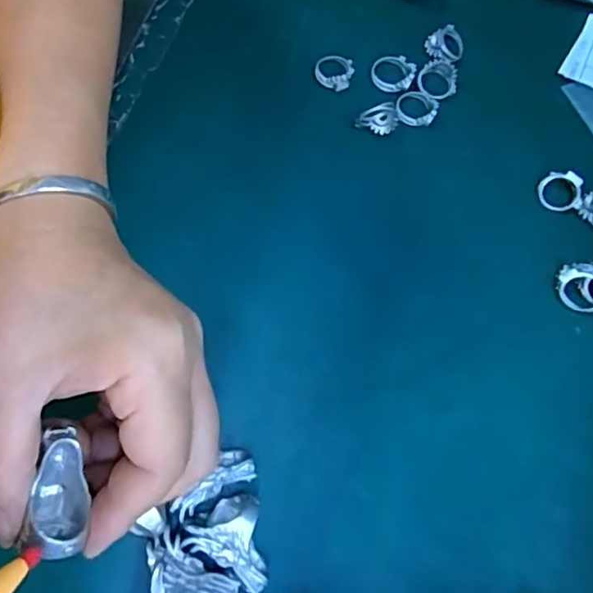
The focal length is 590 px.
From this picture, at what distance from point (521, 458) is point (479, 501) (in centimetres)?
2.9

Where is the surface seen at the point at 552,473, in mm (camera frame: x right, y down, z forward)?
(114, 78, 312)

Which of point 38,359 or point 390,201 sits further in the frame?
point 390,201

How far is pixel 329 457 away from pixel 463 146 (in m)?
0.18

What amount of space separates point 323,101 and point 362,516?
20.9cm

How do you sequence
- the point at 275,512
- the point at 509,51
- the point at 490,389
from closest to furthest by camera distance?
the point at 275,512
the point at 490,389
the point at 509,51

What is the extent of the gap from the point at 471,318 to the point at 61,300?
0.689 ft

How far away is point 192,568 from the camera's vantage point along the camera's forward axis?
26.1 cm

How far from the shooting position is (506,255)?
32.5 centimetres

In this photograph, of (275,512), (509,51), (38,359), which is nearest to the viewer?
(38,359)

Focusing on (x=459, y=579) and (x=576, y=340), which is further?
(x=576, y=340)

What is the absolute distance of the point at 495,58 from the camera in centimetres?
34.6

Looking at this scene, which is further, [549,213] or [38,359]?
[549,213]

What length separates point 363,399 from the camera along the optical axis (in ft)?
0.99

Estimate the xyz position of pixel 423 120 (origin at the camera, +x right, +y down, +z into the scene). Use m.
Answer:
(0.069, -0.098, 0.327)

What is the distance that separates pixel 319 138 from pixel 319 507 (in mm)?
183

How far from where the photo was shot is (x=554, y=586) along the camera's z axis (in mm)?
302

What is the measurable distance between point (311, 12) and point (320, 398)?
0.727 ft

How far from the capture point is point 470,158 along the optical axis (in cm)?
33.0

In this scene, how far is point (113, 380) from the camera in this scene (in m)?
0.18

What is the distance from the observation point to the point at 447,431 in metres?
0.31

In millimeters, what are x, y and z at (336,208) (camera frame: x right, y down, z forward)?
(20, -47, 312)

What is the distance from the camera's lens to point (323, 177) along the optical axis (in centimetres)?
31.6
